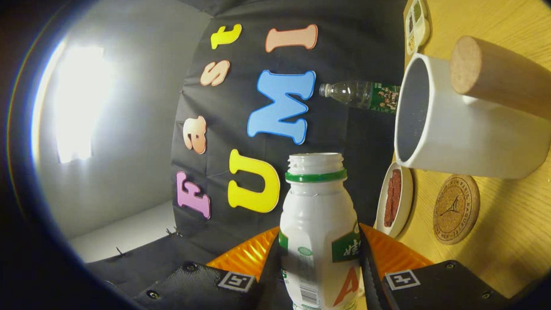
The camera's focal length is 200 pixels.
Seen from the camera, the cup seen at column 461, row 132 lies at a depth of 5.3 cm.
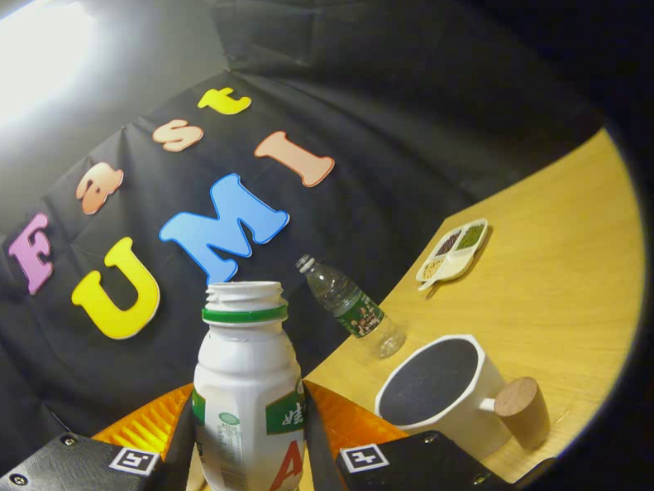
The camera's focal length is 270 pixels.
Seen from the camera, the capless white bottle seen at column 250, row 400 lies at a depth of 8.4 cm.
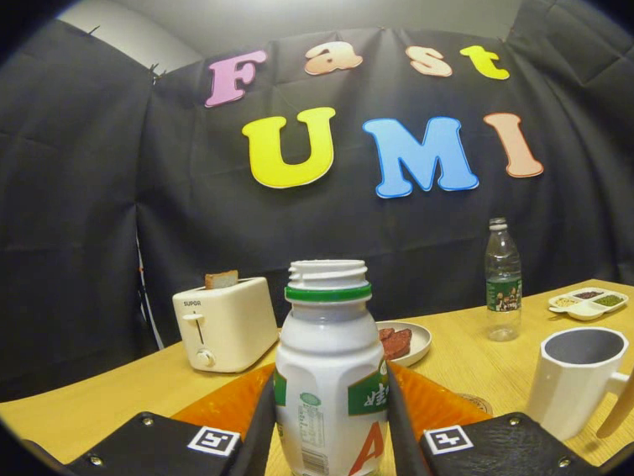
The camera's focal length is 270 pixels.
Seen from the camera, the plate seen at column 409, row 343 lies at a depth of 37.8 cm.
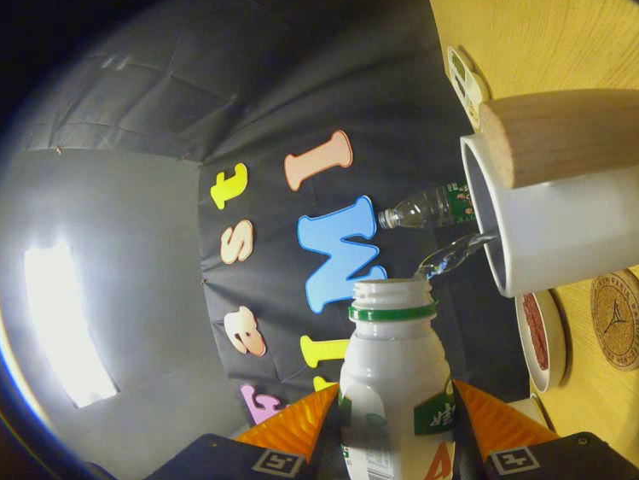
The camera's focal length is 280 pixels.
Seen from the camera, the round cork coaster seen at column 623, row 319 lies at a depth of 9.4 cm.
